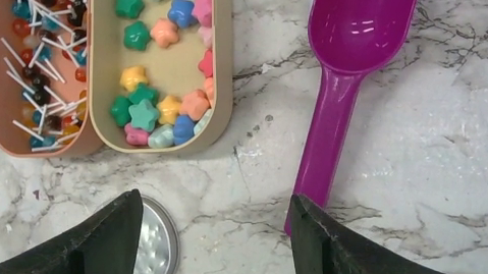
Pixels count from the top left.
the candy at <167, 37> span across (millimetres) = 22
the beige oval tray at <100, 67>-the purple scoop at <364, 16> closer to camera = purple scoop
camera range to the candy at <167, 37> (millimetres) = 308
